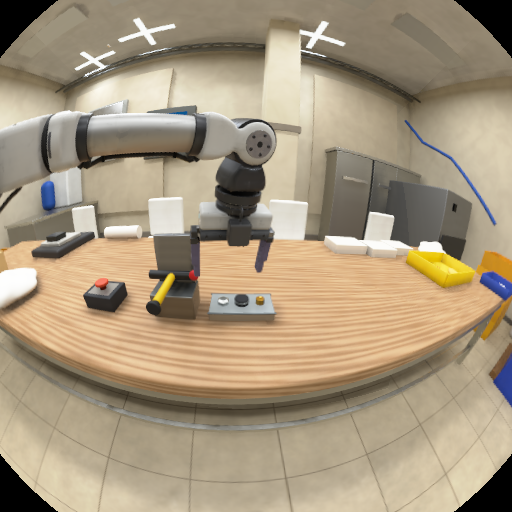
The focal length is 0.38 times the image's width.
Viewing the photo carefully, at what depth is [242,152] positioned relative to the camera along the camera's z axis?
21.1 centimetres

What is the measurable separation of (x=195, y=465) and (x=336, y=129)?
4.73m

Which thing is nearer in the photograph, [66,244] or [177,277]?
[177,277]

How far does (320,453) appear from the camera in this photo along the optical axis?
0.59 meters

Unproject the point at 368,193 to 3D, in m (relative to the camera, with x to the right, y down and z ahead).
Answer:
(2.145, -1.191, 3.162)

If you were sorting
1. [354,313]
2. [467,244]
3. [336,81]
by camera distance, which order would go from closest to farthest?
[354,313]
[467,244]
[336,81]

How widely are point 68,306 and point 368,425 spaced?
157.8 centimetres

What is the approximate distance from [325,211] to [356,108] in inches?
96.37

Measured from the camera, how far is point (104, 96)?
2.23 meters

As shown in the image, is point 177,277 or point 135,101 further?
point 135,101

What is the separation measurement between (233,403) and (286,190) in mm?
2623

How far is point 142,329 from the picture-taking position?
0.46m

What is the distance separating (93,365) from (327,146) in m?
4.16

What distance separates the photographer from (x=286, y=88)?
2028 millimetres

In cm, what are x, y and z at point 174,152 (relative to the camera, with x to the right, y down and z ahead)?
(-9.7, -12.3, 19.6)

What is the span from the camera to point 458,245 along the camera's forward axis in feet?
6.82

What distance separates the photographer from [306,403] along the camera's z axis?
90.5cm

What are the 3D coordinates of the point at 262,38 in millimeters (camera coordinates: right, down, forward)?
(123, -4113, 2014)

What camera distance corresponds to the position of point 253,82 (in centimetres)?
268.5

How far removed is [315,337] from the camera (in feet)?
1.59

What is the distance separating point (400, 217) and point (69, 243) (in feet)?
14.67

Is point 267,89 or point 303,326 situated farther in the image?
point 267,89

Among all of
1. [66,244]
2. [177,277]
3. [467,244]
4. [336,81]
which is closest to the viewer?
[177,277]
